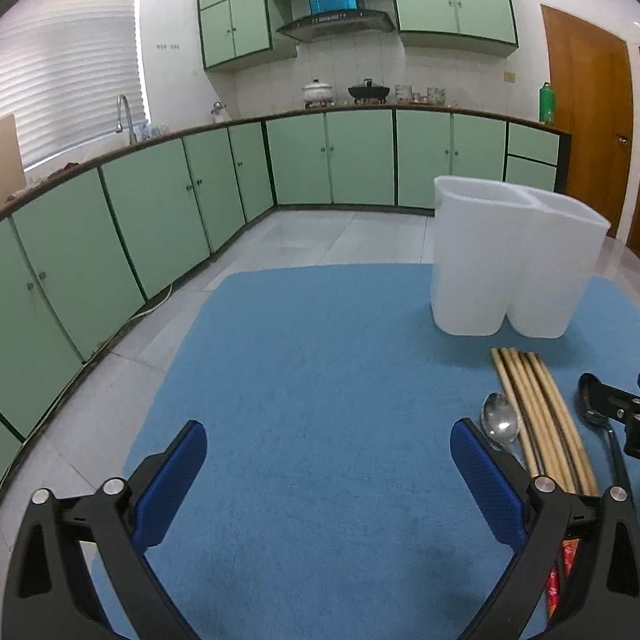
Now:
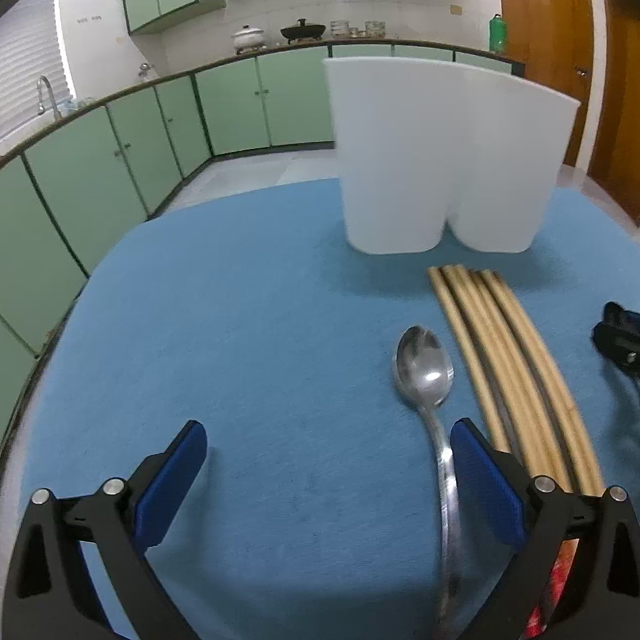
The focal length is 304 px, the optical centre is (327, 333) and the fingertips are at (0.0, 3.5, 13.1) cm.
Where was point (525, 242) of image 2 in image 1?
[560, 330]
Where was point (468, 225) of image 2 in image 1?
[521, 317]
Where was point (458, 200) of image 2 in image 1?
[515, 299]
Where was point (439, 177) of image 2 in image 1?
[501, 279]
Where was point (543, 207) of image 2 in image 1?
[575, 303]
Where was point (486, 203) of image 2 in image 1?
[533, 300]
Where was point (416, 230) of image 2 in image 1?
[484, 320]
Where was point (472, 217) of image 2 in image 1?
[524, 311]
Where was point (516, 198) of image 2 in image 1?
[554, 297]
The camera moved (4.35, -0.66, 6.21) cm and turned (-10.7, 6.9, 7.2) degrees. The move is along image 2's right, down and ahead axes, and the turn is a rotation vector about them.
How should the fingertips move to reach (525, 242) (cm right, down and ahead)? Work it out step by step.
Same point in image 1: (560, 330)
Lens distortion: too large to triangulate
Depth ≈ 17.2 cm
Right of the camera ≈ 13.9 cm
Down from the camera ≈ -6.4 cm
From the fingertips = (right, down, depth) − fingertips = (13.9, -6.4, 17.2) − (0.0, 3.5, 13.1) = (13.9, -9.9, 4.1) cm
Between the fingers? no
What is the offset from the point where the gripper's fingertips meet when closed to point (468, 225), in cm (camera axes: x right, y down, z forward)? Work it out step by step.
Same point in image 1: (521, 317)
Lens distortion: too large to triangulate
Depth ≈ 17.2 cm
Right of the camera ≈ 9.2 cm
Down from the camera ≈ -7.0 cm
From the fingertips = (right, down, depth) − fingertips = (9.2, -7.0, 17.2) − (0.0, 3.5, 13.1) = (9.2, -10.5, 4.1) cm
Between the fingers? no
